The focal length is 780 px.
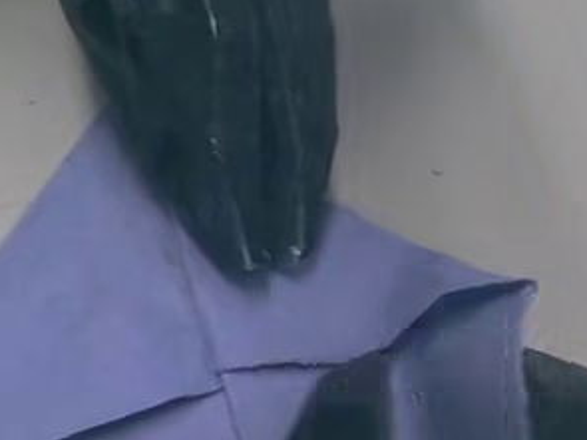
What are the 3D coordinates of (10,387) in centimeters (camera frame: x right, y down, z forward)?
(-3.3, 2.0, 9.3)

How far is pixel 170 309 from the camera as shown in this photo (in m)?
0.101

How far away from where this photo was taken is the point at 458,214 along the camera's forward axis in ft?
0.389

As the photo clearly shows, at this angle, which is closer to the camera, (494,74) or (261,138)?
(261,138)

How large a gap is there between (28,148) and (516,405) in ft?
0.244

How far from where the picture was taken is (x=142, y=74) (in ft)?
0.328

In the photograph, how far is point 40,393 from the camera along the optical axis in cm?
9.3

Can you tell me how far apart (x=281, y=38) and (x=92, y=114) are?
0.033 meters

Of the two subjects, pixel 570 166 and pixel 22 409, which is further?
pixel 570 166

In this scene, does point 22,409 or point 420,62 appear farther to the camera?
point 420,62

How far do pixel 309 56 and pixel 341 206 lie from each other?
2.3cm

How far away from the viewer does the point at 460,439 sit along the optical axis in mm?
94

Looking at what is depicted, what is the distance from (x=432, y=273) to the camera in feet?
0.363

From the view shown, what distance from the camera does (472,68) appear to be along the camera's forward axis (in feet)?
0.453

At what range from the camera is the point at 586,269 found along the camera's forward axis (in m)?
0.117

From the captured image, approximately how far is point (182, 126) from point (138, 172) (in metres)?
0.016

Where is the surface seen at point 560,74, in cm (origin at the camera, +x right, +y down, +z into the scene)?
(4.9, -2.7, 14.2)

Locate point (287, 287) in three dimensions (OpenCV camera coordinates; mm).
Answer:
(-1, 9, 106)

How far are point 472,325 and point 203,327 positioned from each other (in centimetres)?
3.7

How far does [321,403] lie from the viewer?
7.8 cm
